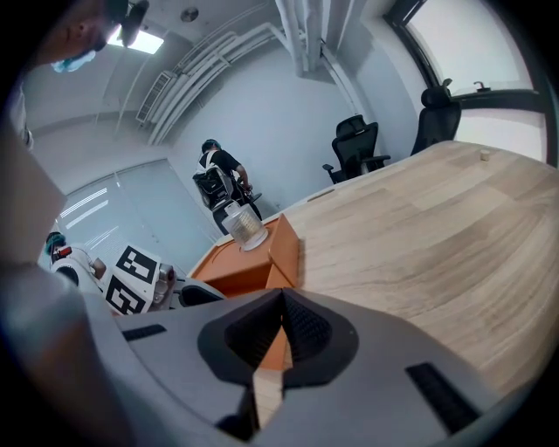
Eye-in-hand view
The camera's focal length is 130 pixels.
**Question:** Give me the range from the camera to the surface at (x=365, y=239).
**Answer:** Somewhere near 21.2 centimeters.

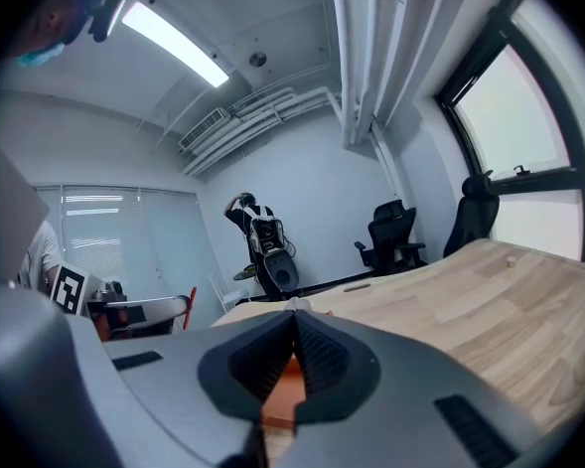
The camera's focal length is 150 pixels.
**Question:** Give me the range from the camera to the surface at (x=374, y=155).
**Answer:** Somewhere near 186.3 centimeters.

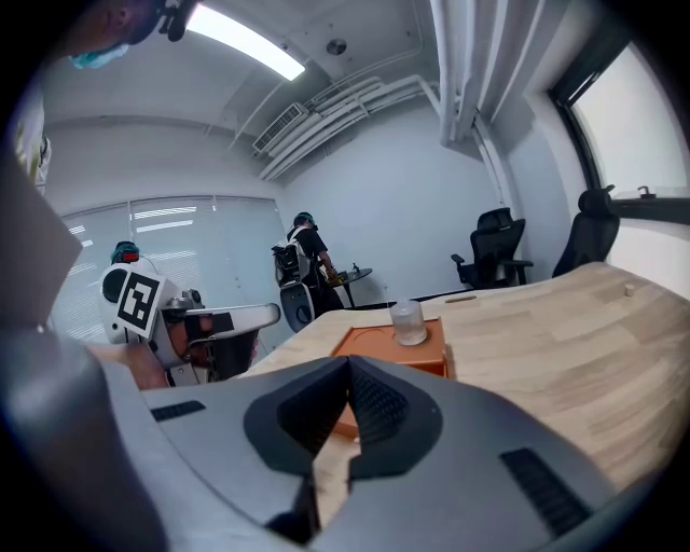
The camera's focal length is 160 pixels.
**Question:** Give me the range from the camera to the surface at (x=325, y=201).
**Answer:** Somewhere near 240.9 centimeters.

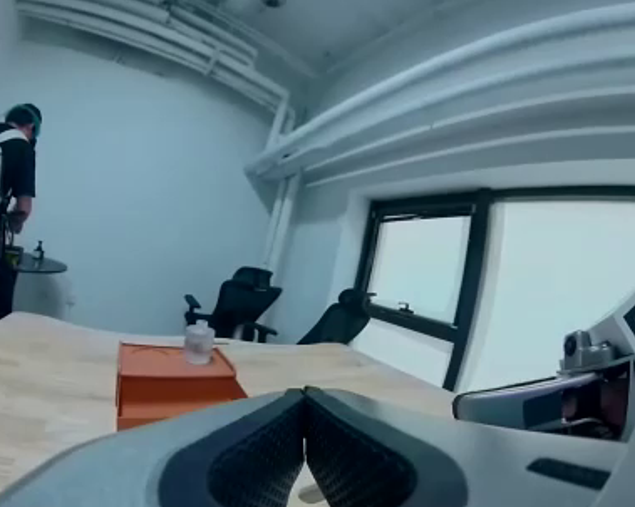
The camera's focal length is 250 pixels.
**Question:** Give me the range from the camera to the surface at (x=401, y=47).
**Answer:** Somewhere near 176.1 centimeters.

